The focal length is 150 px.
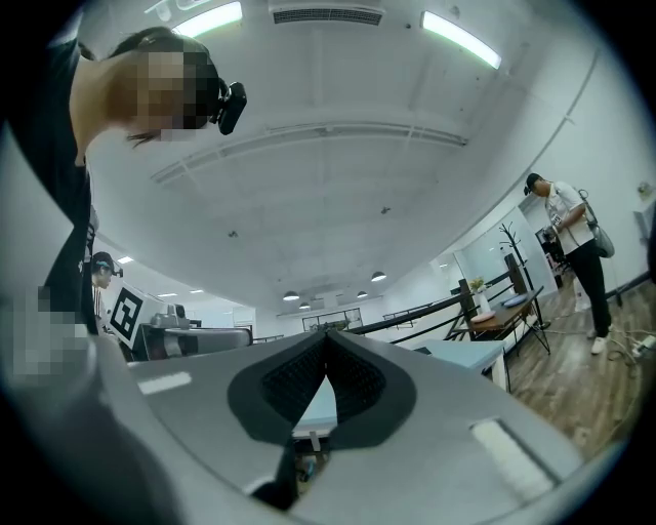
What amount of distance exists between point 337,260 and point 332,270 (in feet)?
2.612

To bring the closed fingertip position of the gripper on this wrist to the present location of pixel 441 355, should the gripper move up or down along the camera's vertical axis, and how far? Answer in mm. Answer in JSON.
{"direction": "down", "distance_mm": 545}

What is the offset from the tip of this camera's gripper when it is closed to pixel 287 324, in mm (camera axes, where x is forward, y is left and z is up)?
(7135, 2041, -3346)

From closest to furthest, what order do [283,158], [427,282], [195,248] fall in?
[283,158], [195,248], [427,282]

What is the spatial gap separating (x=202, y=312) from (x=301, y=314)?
4623 millimetres

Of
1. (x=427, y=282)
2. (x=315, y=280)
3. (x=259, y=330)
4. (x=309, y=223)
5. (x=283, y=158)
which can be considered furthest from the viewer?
(x=315, y=280)

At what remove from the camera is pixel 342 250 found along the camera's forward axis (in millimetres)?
5470

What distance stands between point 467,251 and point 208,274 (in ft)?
25.640

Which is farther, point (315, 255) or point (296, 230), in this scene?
point (315, 255)

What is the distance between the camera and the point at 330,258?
18.937 feet

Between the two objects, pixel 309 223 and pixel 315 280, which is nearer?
pixel 309 223

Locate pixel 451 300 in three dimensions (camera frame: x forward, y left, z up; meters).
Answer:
(1.528, -1.458, -0.530)

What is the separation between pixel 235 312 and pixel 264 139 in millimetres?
6327

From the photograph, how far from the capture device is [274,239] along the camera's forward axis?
4166mm

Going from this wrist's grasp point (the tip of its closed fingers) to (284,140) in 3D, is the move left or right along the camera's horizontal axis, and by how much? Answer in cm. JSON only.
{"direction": "left", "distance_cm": 61.7}

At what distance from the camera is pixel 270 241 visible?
4197 mm

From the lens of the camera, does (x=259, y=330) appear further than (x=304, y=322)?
No

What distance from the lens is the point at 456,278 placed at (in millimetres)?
4572

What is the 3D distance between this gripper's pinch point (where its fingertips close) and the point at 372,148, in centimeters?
316.2

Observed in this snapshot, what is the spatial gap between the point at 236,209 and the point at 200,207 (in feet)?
2.580

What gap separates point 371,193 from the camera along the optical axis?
3423mm

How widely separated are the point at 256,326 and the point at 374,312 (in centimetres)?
578.6

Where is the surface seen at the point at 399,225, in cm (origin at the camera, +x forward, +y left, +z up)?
(474.0, -228.8, 101.5)

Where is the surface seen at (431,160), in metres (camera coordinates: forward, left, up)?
(2.706, -2.225, 2.086)

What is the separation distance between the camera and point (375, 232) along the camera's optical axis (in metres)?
4.865

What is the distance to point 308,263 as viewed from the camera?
5.715 meters

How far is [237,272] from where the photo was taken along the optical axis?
414.9 centimetres
